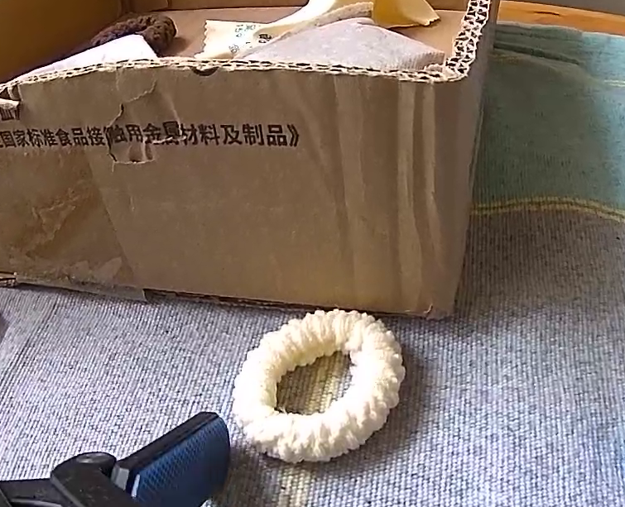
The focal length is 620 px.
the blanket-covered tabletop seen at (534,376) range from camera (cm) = 15.8
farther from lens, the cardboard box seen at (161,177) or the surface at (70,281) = surface at (70,281)
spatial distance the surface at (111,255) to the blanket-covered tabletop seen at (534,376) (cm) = 13.0
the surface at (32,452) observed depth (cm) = 16.0
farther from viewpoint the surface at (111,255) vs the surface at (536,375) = surface at (111,255)
